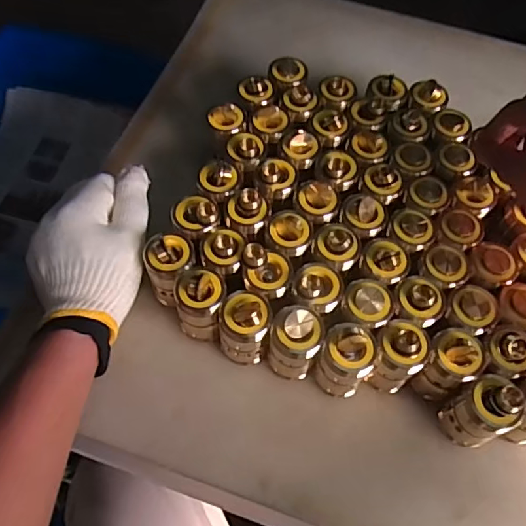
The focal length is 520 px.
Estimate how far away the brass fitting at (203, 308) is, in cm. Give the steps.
Edges: (200, 268), (201, 340)
Actual size ≈ 5.6 cm
Size in the image = √((201 - 200)² + (340 - 268)²) = 72 px
Distance = focal length × actual size / size in the image = 520 × 5.6 / 72 = 40.4 cm
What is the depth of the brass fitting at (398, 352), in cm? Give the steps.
Edges: (408, 320), (392, 394)
Actual size ≈ 5.8 cm
Size in the image = √((408 - 392)² + (394 - 320)²) = 76 px
Distance = focal length × actual size / size in the image = 520 × 5.8 / 76 = 39.7 cm
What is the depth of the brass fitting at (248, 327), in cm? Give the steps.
Edges: (243, 290), (243, 364)
Actual size ≈ 5.7 cm
Size in the image = 364 - 290 = 74 px
Distance = focal length × actual size / size in the image = 520 × 5.7 / 74 = 40.1 cm
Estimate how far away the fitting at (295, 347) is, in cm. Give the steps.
Edges: (295, 305), (295, 379)
Actual size ≈ 5.8 cm
Size in the image = 379 - 305 = 74 px
Distance = focal length × actual size / size in the image = 520 × 5.8 / 74 = 40.8 cm
